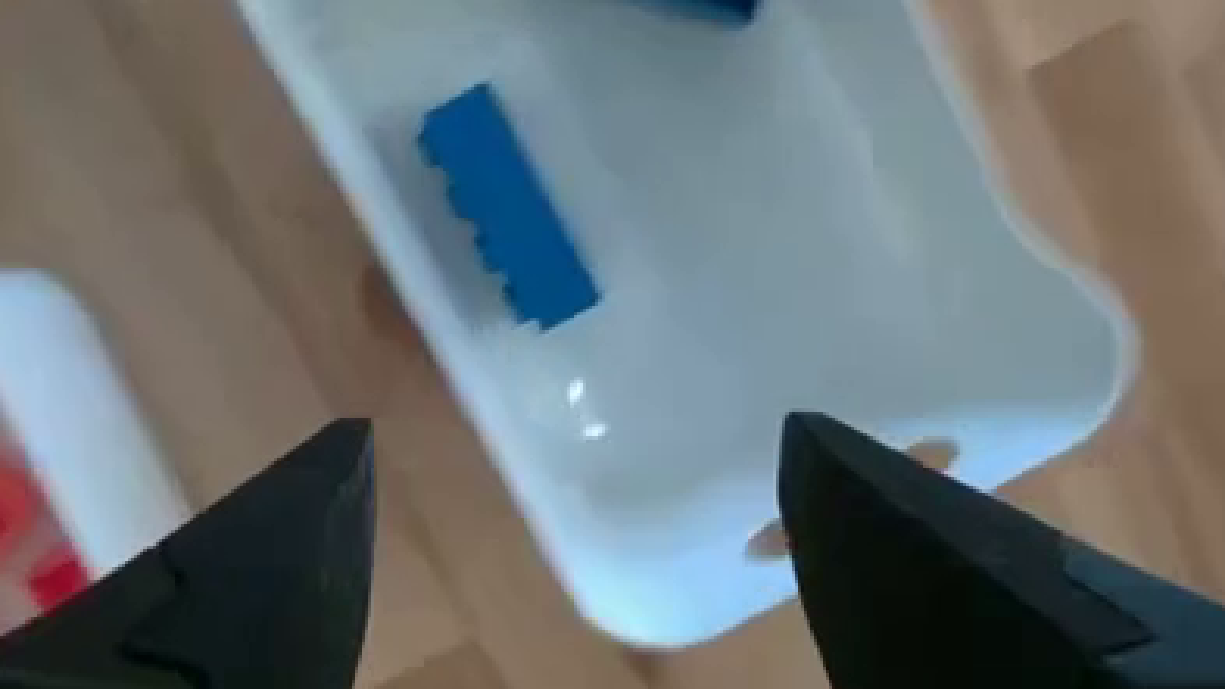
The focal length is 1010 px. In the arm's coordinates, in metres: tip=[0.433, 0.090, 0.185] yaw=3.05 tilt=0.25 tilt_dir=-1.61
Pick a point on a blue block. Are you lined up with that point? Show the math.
Blue block: at (497, 197)
Where the gripper would land: (536, 292)
Offset right in the picture ≈ -0.010 m
Offset up in the picture ≈ 0.024 m
Picture right, in the arm's axes = (cos(yaw), sin(yaw)) = (cos(3.05), sin(3.05)) = (-0.996, 0.091)
Picture up, in the arm's axes = (-sin(yaw), cos(yaw)) = (-0.091, -0.996)
Move = offset right × picture right + offset up × picture up = -0.010 × (-0.996, 0.091) + 0.024 × (-0.091, -0.996) = (0.008, -0.025) m
New position = tip + move = (0.433, 0.090) + (0.008, -0.025) = (0.441, 0.065) m
Length of the move = √(0.008² + (-0.025)²) = 0.026 m
Lined up (within 0.02 m)? 0.026 ≥ 0.02, so no
